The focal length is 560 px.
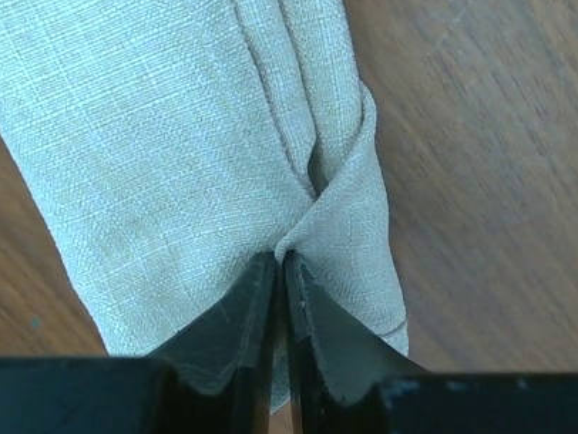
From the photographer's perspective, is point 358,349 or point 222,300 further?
point 222,300

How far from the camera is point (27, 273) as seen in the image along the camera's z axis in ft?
0.556

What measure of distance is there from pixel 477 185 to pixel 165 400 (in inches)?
5.09

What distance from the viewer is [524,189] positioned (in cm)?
14.8

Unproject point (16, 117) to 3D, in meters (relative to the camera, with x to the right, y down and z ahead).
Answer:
(-0.068, -0.025, 0.137)

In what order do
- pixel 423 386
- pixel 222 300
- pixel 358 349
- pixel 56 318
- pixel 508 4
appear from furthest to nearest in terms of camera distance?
pixel 56 318 > pixel 508 4 > pixel 222 300 > pixel 358 349 > pixel 423 386

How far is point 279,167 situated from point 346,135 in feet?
0.059

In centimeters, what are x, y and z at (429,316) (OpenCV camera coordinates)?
(4.1, 2.9, 16.6)

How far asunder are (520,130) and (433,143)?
0.022m

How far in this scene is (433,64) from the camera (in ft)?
0.445

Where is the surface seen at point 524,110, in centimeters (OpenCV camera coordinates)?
(5.9, -2.7, 13.9)

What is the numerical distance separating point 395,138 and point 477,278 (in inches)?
1.90

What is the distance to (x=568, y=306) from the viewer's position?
0.162 metres

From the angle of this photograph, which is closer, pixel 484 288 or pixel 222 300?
pixel 222 300

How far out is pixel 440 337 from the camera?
0.555ft

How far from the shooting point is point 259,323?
0.098 m

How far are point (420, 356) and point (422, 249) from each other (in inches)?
1.45

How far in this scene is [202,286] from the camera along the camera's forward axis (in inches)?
6.00

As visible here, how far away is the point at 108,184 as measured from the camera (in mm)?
142

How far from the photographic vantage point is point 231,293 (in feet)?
0.369

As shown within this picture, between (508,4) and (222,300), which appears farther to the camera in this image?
(508,4)

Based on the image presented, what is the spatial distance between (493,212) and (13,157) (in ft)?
0.417

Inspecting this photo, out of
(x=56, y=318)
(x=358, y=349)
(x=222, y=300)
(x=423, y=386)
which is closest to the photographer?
(x=423, y=386)
